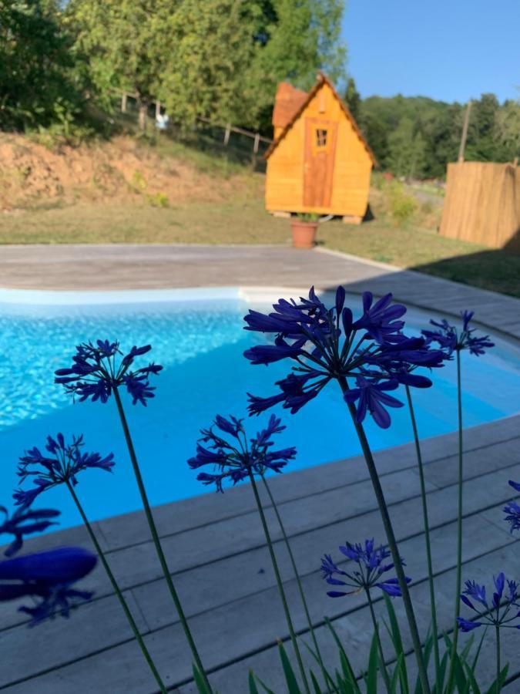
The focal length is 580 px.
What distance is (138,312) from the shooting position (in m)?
8.12

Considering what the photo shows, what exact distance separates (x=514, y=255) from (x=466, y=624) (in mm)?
13820

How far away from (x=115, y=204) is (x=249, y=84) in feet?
30.4

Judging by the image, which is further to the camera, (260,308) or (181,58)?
(181,58)

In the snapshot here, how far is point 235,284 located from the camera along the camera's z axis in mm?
8969

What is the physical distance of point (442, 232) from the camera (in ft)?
52.4

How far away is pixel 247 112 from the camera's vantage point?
22641 mm

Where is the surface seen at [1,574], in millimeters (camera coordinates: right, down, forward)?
(-998, 877, 2227)

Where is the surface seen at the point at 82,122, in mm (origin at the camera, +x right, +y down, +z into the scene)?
(-5972, -7537, 19328)

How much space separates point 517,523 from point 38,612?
1.87 meters

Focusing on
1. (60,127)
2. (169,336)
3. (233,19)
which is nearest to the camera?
(169,336)

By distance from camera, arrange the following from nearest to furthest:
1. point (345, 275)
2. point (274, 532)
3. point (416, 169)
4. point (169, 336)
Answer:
1. point (274, 532)
2. point (169, 336)
3. point (345, 275)
4. point (416, 169)

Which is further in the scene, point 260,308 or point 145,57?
point 145,57

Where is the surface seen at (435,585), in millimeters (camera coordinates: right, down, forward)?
(735, 998, 2410)

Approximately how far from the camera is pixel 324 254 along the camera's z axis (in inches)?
483

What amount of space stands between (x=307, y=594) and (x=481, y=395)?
4.64 m

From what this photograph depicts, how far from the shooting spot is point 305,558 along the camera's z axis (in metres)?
2.53

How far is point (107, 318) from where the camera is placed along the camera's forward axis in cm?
787

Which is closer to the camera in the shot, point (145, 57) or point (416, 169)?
point (145, 57)

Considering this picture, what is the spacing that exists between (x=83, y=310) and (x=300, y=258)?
504 cm

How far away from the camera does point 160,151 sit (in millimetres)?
21688

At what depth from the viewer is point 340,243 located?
1415cm

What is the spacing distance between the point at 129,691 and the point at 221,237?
511 inches
